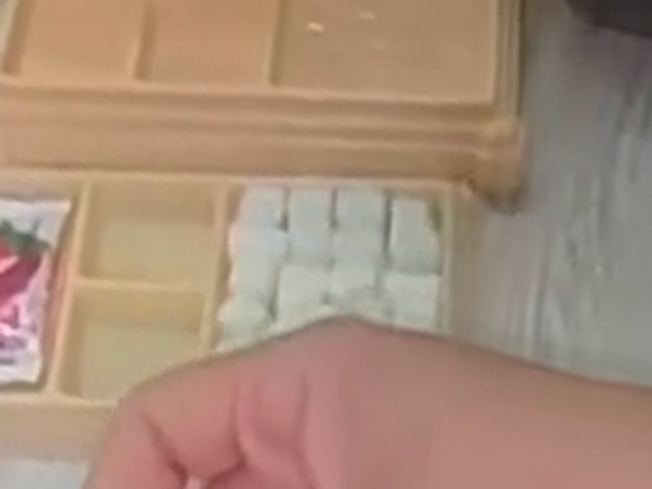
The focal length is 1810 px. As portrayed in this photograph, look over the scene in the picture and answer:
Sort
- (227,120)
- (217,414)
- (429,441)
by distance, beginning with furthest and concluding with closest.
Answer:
(227,120) > (217,414) > (429,441)

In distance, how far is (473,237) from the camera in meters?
0.449

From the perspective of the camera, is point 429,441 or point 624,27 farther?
point 624,27

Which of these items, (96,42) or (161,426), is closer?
(161,426)

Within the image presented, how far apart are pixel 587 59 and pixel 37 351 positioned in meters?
0.170

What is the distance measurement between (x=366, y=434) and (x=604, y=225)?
0.519 ft

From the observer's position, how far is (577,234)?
45.3cm

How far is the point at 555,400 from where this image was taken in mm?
314

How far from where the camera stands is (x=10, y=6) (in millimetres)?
503

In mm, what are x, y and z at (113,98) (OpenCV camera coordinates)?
(-53, -37, 456)

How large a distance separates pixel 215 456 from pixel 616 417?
0.081m

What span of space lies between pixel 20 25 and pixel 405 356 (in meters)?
0.214

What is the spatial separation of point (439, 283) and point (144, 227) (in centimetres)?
7.8

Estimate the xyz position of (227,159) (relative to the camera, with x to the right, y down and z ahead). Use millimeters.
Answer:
(-25, -22, 461)

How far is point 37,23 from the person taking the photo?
49.8 centimetres

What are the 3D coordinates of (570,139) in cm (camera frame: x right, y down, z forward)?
(6.4, -2.7, 47.0)

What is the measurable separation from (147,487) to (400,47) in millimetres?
173

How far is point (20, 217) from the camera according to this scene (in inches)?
17.88

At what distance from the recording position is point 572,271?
446 mm

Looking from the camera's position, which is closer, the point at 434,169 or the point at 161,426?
the point at 161,426

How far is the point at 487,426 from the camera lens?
31.0cm

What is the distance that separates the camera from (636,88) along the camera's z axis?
0.487m

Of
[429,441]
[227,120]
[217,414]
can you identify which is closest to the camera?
[429,441]
